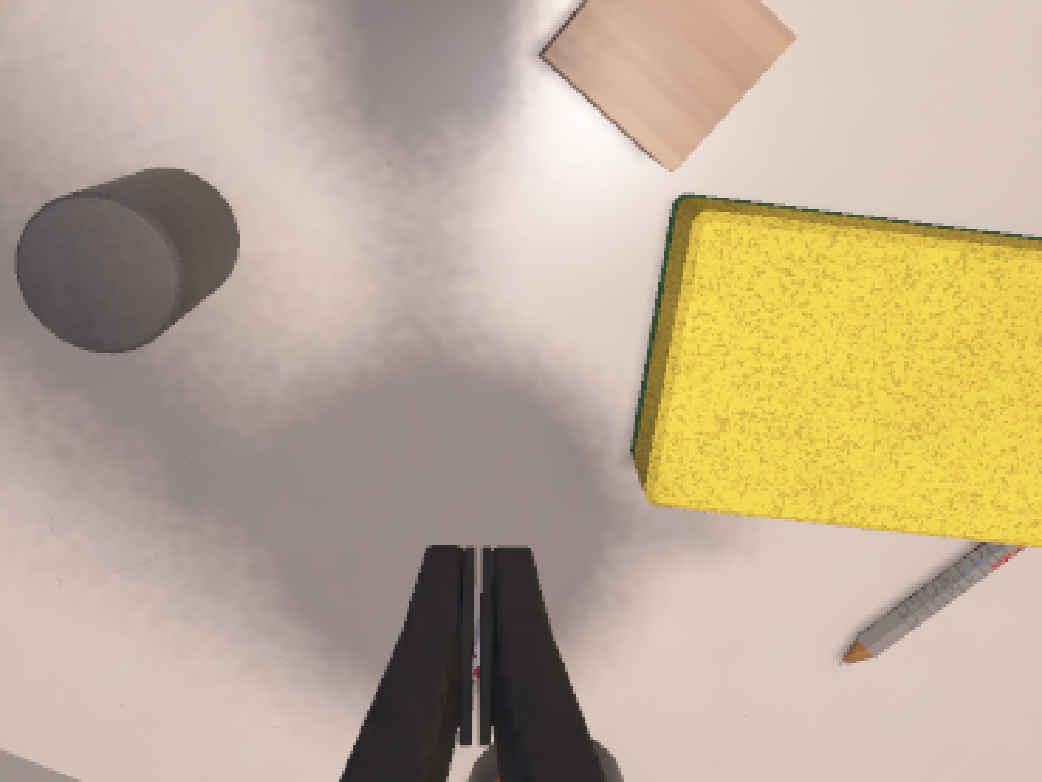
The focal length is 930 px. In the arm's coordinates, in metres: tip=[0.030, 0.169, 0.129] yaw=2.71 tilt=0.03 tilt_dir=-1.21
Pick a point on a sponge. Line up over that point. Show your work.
Sponge: pixel (890, 374)
Going straight down, the gripper lands at: (486, 434)
Gap right in the image: about 0.089 m
Gap up in the image: about 0.028 m
Image right, in the arm's axes = (cos(yaw), sin(yaw)) = (cos(2.71), sin(2.71)) = (-0.908, 0.418)
Image up, in the arm's axes = (-sin(yaw), cos(yaw)) = (-0.418, -0.908)
Move = gap right * image right + gap up * image up = 0.089 * (-0.908, 0.418) + 0.028 * (-0.418, -0.908) = (-0.093, 0.012) m
Target = tip + move = (0.030, 0.169) + (-0.093, 0.012) = (-0.063, 0.181) m
Length of the move = sqrt((-0.093)^2 + 0.012^2) = 0.094 m
Already lined up (within 0.02 m)? 0.094 >= 0.02, so no
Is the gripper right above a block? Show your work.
Block: pixel (667, 43)
Going straight down, the gripper lands at: (486, 434)
Gap right in the image: about 0.034 m
Gap up in the image: about 0.096 m
Image right, in the arm's axes = (cos(yaw), sin(yaw)) = (cos(2.71), sin(2.71)) = (-0.908, 0.418)
Image up, in the arm's axes = (-sin(yaw), cos(yaw)) = (-0.418, -0.908)
Move = gap right * image right + gap up * image up = 0.034 * (-0.908, 0.418) + 0.096 * (-0.418, -0.908) = (-0.071, -0.073) m
Target = tip + move = (0.030, 0.169) + (-0.071, -0.073) = (-0.041, 0.096) m
Length of the move = sqrt((-0.071)^2 + (-0.073)^2) = 0.102 m
Lined up (within 0.02 m)? 0.102 >= 0.02, so no
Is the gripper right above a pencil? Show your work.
Pencil: pixel (981, 563)
Going straight down, the gripper lands at: (486, 434)
Gap right in the image: about 0.131 m
Gap up in the image: about -0.030 m
Image right, in the arm's axes = (cos(yaw), sin(yaw)) = (cos(2.71), sin(2.71)) = (-0.908, 0.418)
Image up, in the arm's axes = (-sin(yaw), cos(yaw)) = (-0.418, -0.908)
Move = gap right * image right + gap up * image up = 0.131 * (-0.908, 0.418) + (-0.030) * (-0.418, -0.908) = (-0.106, 0.082) m
Target = tip + move = (0.030, 0.169) + (-0.106, 0.082) = (-0.076, 0.251) m
Length of the move = sqrt((-0.106)^2 + 0.082^2) = 0.134 m
Lined up (within 0.02 m)? 0.134 >= 0.02, so no
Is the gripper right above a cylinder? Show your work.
Cylinder: pixel (125, 258)
Going straight down, the gripper lands at: (486, 434)
Gap right in the image: about -0.070 m
Gap up in the image: about 0.054 m
Image right, in the arm's axes = (cos(yaw), sin(yaw)) = (cos(2.71), sin(2.71)) = (-0.908, 0.418)
Image up, in the arm's axes = (-sin(yaw), cos(yaw)) = (-0.418, -0.908)
Move = gap right * image right + gap up * image up = -0.070 * (-0.908, 0.418) + 0.054 * (-0.418, -0.908) = (0.041, -0.078) m
Target = tip + move = (0.030, 0.169) + (0.041, -0.078) = (0.071, 0.091) m
Length of the move = sqrt(0.041^2 + (-0.078)^2) = 0.088 m
Lined up (within 0.02 m)? 0.088 >= 0.02, so no
